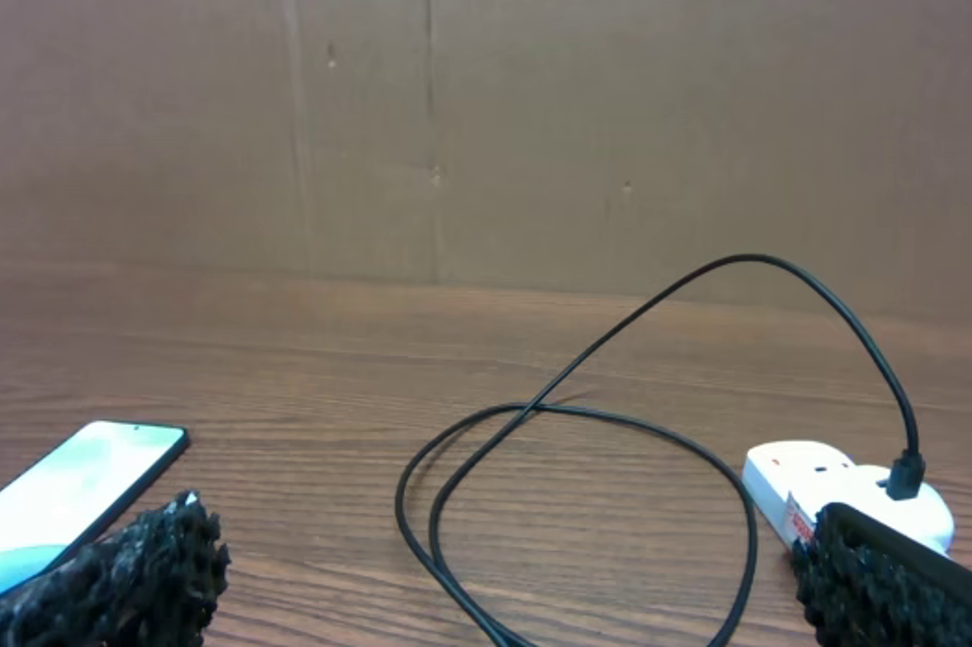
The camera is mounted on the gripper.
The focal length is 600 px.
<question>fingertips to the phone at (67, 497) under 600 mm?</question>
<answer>yes</answer>
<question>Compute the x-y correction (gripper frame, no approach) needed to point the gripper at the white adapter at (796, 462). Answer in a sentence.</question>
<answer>Go 163 mm to the right and 159 mm down.</answer>
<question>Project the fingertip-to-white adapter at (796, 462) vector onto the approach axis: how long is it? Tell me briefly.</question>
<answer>Something like 217 mm.</answer>
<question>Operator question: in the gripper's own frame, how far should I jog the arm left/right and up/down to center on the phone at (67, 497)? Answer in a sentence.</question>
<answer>To center the phone at (67, 497) on the tool axis, the gripper moves 263 mm to the left and 170 mm down.</answer>
